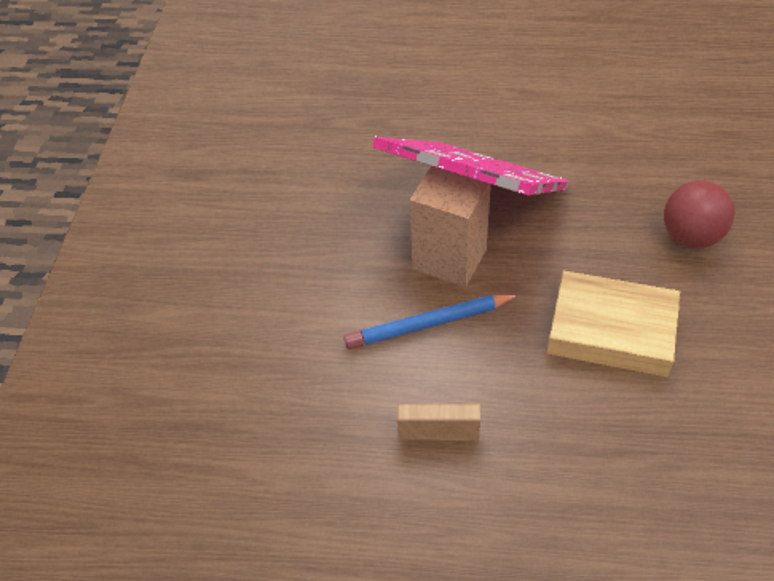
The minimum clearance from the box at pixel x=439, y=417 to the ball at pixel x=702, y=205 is 23.7 cm.
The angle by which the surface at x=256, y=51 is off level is 0°.
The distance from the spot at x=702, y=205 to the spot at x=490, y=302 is 18.9 cm.
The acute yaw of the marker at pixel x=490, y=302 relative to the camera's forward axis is 77°.
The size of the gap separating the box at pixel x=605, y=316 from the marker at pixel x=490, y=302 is 3.4 cm.
